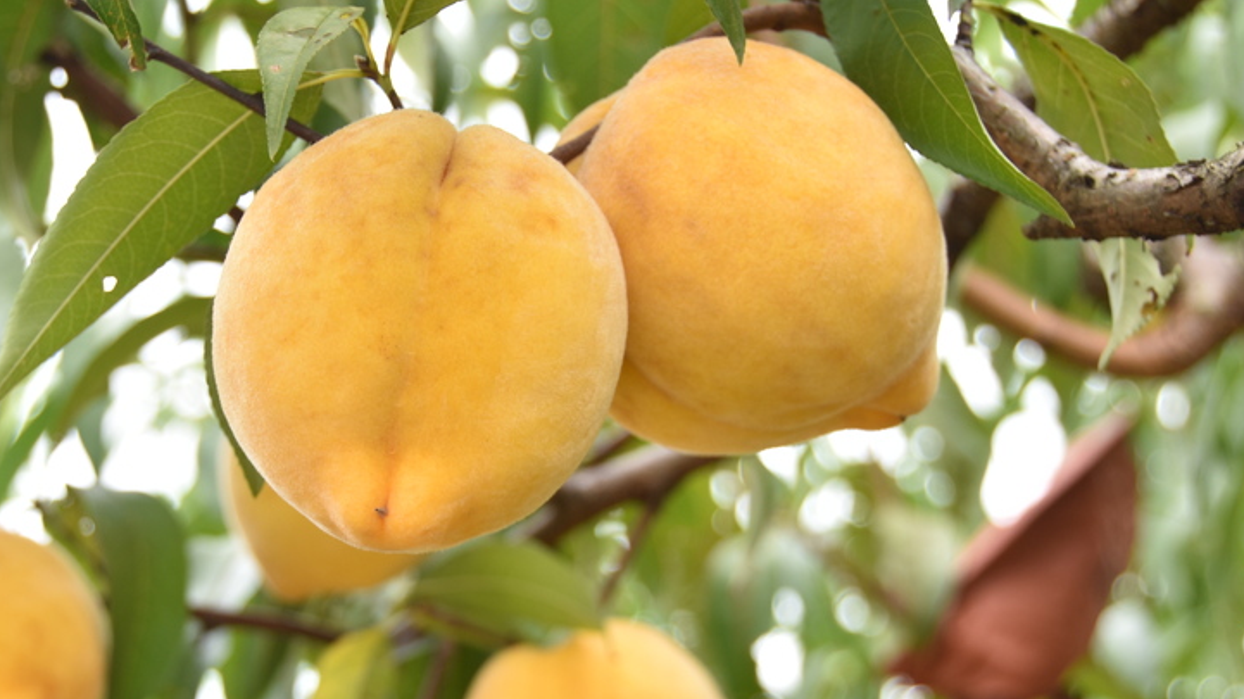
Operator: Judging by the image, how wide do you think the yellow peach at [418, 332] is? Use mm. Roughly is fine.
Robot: I'd put it at 73 mm.
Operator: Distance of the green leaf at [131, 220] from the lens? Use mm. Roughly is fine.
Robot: Maybe 408 mm.
